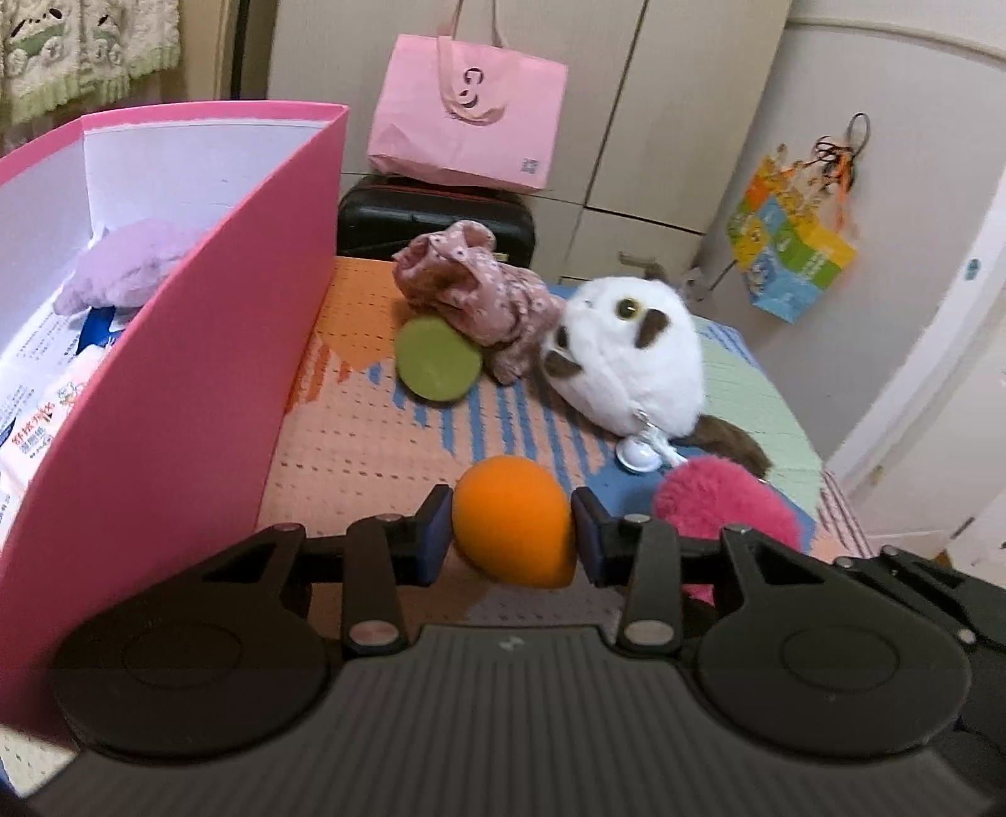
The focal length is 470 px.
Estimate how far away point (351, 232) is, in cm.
72.2
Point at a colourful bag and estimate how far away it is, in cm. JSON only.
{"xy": [799, 258], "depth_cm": 63.9}
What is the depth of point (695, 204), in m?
1.00
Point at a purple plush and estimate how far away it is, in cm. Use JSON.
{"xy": [126, 271], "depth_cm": 14.6}
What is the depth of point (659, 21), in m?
0.69
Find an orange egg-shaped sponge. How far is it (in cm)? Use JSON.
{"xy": [503, 516], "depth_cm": 13.5}
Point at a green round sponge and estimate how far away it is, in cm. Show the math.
Location: (437, 368)
Edges: (397, 332), (469, 390)
Size in the image = √((469 − 397)² + (390 − 332)²) = 92 px
Physical size ≈ 4.1 cm
Depth = focal length × physical size ÷ size in the image = 470 × 4.1 ÷ 92 = 20.9 cm
